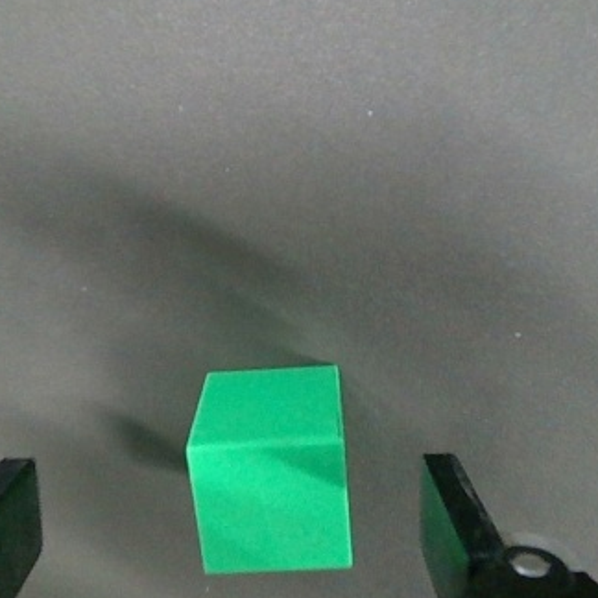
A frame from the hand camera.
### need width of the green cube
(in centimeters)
3.5

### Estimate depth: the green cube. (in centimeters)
16.0

